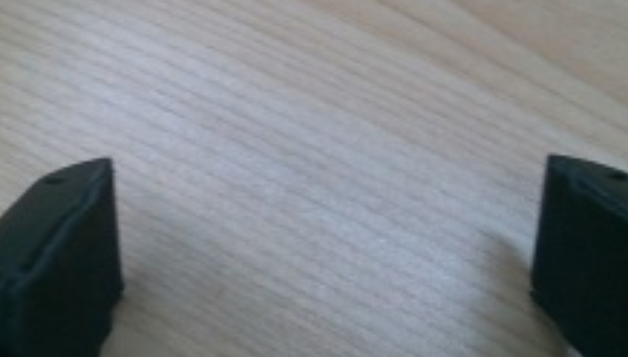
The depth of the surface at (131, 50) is 126 mm.
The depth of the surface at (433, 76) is 127 mm.
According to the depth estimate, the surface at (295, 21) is 132 mm from the camera.
